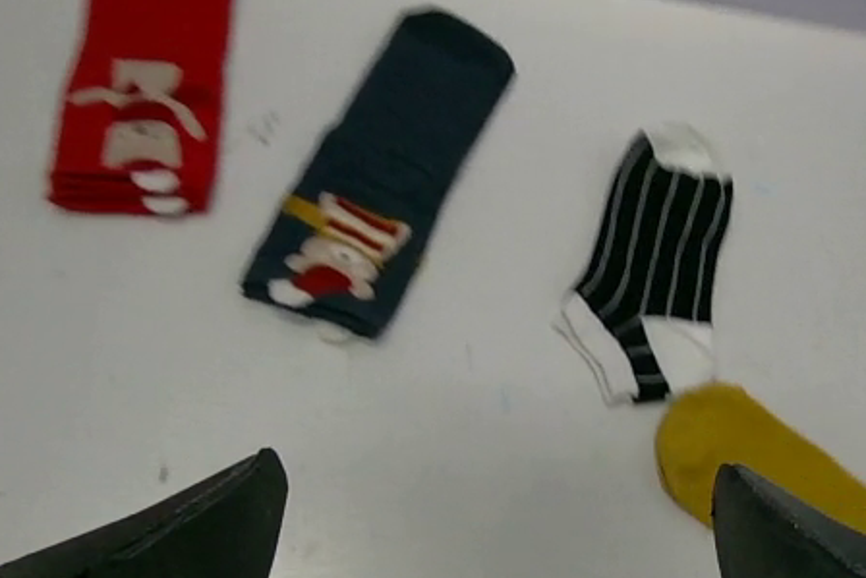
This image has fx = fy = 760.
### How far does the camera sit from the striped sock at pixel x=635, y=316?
About 44.5 cm

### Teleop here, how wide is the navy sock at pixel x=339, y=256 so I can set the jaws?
About 7.9 cm

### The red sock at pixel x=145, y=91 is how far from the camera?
About 42.7 cm

